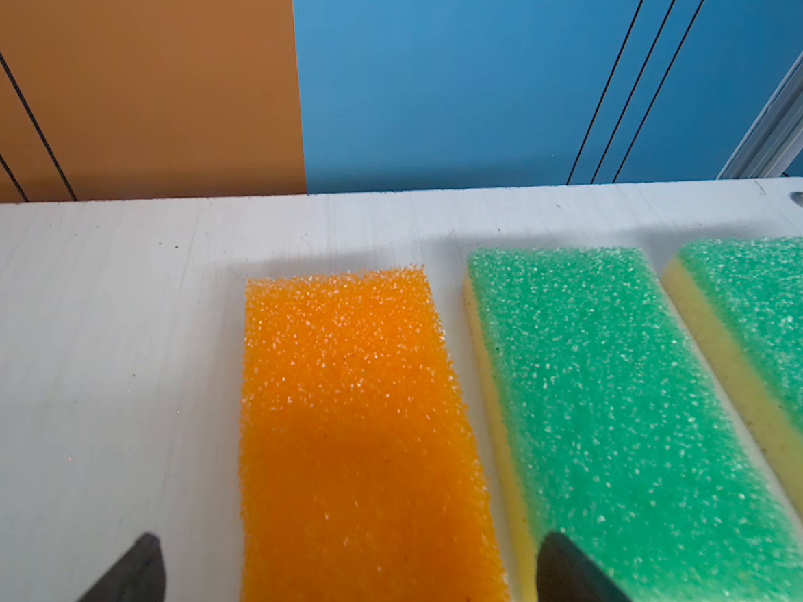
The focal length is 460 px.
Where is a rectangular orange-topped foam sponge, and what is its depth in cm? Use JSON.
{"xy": [376, 592], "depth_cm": 10.9}
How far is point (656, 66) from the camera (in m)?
0.476
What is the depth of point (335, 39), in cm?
37.0
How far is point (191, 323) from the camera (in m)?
0.184
